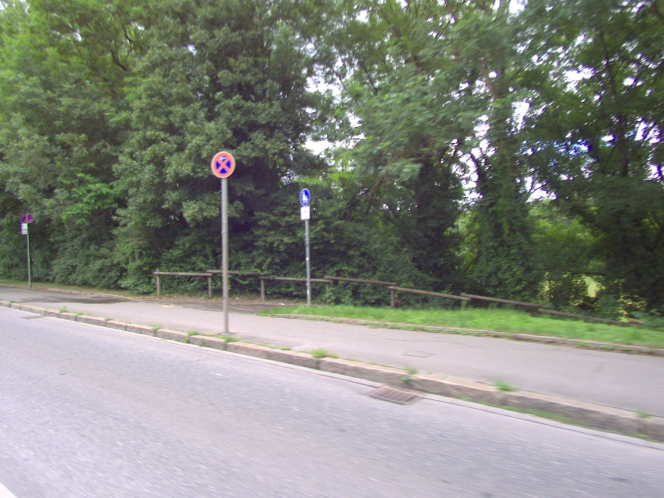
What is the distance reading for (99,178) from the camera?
15.3 metres

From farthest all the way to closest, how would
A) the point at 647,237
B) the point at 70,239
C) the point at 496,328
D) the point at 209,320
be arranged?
the point at 647,237
the point at 70,239
the point at 209,320
the point at 496,328

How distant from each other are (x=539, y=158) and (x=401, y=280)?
7.86 metres

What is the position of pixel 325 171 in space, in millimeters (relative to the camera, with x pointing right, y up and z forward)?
(-216, 2399, 14416)

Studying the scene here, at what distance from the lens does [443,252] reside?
20.4 m

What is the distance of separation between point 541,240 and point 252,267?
877cm

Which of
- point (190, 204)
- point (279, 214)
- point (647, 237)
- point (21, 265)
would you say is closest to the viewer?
point (190, 204)

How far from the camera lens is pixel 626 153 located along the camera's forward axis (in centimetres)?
2066

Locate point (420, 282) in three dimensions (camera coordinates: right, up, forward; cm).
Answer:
(324, -121, 1708)

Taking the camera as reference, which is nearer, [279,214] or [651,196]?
[279,214]

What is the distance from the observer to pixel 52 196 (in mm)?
16008

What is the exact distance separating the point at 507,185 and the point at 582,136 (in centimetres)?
1336

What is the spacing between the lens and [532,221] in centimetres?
1390

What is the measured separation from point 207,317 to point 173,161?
15.5ft

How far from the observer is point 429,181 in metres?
20.2

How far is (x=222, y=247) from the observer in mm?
14330

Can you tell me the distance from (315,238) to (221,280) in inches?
128

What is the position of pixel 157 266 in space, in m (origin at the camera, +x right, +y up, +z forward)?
(-5.75, -0.56, 14.36)

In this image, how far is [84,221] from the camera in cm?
1621

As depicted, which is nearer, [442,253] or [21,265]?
[442,253]

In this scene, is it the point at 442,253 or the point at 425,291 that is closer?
the point at 425,291

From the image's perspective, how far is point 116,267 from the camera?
14189mm

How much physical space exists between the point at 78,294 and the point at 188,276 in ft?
17.9
